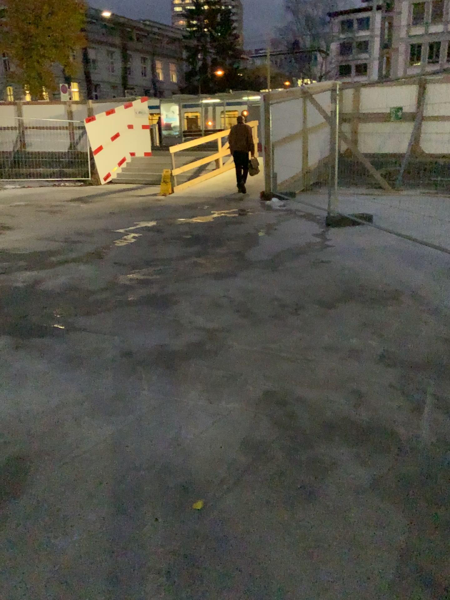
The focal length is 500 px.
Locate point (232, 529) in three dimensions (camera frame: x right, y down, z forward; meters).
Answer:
(0.03, 0.93, 1.96)

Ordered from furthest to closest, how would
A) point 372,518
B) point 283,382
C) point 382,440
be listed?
point 283,382, point 382,440, point 372,518

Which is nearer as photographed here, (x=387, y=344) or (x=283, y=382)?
(x=283, y=382)

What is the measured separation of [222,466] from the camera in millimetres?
2312

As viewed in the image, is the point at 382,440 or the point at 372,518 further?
the point at 382,440

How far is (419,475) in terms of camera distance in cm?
219

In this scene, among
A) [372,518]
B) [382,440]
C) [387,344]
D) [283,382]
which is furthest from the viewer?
[387,344]

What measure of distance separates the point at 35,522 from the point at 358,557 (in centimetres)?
128

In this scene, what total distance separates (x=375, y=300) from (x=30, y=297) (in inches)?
127

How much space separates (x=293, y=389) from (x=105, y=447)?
3.71ft

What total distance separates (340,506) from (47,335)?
105 inches

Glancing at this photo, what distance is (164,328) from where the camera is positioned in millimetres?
3910

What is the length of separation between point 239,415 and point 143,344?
117 centimetres

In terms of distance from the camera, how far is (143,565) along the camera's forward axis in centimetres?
182

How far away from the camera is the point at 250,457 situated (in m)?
2.37

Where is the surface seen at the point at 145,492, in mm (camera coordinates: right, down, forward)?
(-344, 870, 2170)

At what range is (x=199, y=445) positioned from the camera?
2.48 meters

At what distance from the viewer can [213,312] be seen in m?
4.22

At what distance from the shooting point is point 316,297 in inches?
175

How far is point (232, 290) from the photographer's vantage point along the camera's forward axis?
4715 millimetres

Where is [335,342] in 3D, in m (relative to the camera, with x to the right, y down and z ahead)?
(0.80, 0.35, 3.56)

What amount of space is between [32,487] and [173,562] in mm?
787
